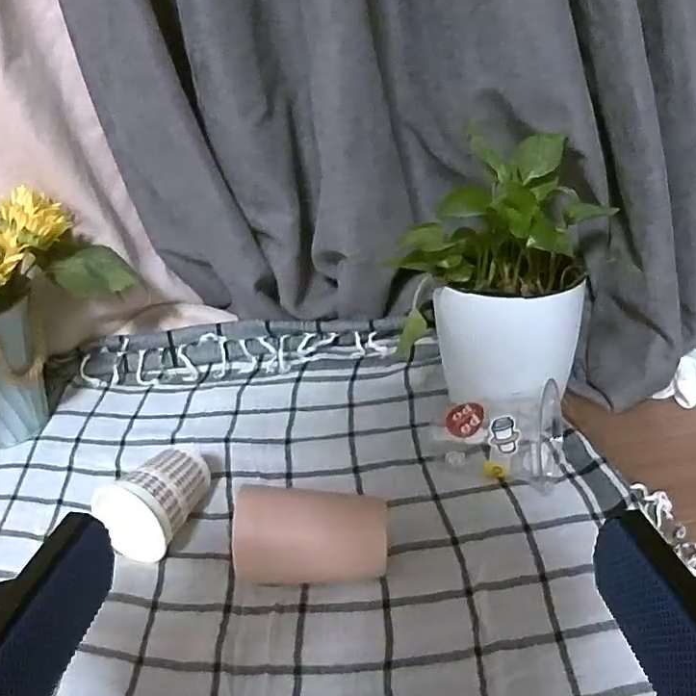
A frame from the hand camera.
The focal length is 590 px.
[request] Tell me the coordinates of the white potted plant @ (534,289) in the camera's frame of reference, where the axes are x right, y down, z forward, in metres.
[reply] 0.160, -0.051, 0.500
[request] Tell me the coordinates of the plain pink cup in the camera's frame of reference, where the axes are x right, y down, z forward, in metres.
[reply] -0.043, 0.127, 0.383
